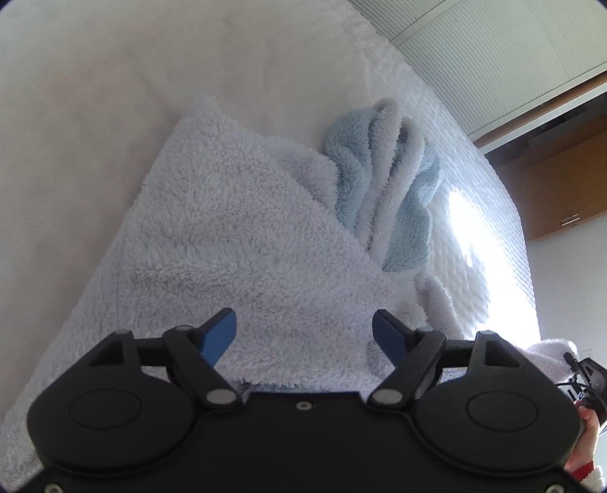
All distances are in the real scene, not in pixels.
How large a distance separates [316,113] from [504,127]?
1.74 metres

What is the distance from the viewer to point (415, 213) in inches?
17.16

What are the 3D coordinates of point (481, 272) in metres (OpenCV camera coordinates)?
(0.505, 0.065, 0.698)

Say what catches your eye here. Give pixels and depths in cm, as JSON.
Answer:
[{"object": "fluffy white garment", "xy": [235, 243], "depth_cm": 23.5}, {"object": "white bed", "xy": [95, 94], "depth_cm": 17.7}]

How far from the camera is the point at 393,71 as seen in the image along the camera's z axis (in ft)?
2.44

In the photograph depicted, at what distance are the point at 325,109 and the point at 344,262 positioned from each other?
269mm

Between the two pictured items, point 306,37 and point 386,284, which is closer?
point 386,284

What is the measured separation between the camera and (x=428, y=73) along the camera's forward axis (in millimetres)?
1334

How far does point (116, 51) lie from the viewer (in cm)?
18.8

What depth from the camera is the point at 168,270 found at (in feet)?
0.64

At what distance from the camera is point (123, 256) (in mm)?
166

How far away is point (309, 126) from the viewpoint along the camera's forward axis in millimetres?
390

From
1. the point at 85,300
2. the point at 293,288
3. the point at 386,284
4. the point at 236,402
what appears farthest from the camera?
the point at 386,284

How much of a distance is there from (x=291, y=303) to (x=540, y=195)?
270.5 cm

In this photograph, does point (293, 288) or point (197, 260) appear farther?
point (293, 288)

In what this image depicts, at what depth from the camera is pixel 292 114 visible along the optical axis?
377 mm

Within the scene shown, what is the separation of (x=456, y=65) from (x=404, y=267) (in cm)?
155.0

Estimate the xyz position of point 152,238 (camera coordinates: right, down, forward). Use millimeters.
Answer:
(-109, -8, 182)
